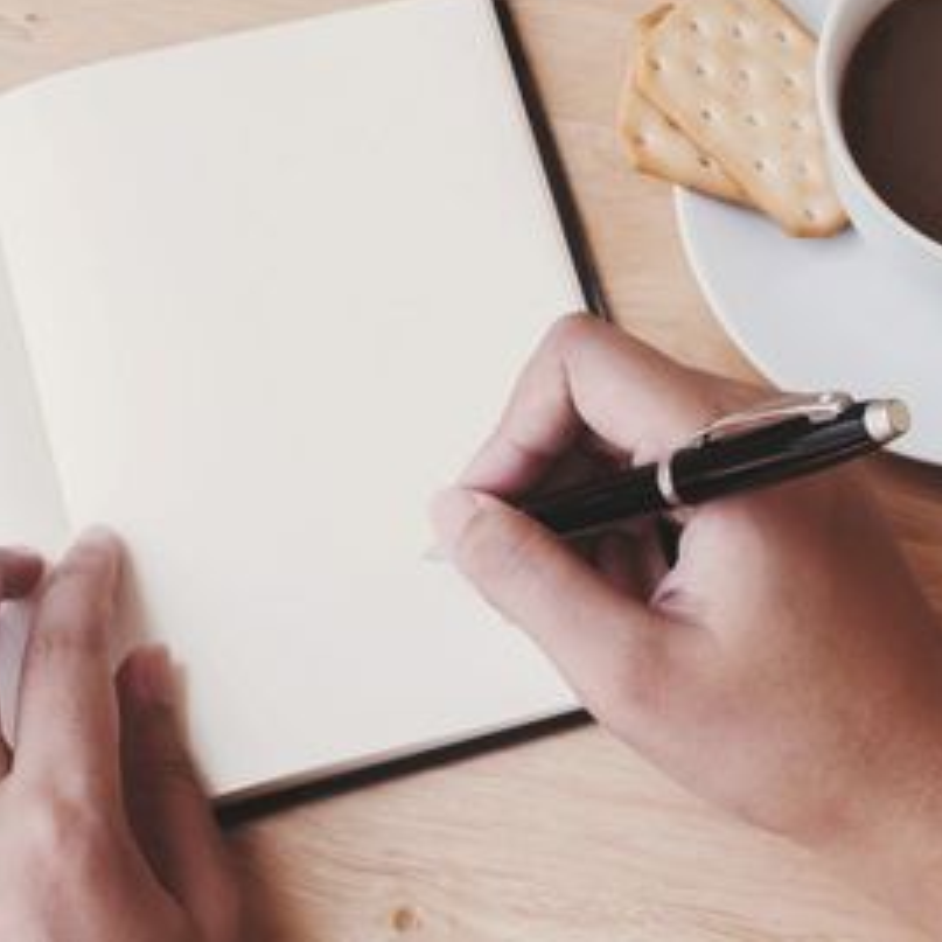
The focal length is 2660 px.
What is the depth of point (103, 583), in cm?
70.0
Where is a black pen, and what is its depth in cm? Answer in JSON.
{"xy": [730, 460], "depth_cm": 63.0}
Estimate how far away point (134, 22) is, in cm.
77.7
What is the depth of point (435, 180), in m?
0.744
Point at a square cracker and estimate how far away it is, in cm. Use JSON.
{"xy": [747, 96], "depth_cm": 73.7}
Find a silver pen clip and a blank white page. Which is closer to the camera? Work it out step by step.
Silver pen clip: at (747, 425), depth: about 63.4 cm
Blank white page: at (292, 358), depth: about 72.8 cm
Comparison: 63.4 < 72.8
Closer to the camera: silver pen clip
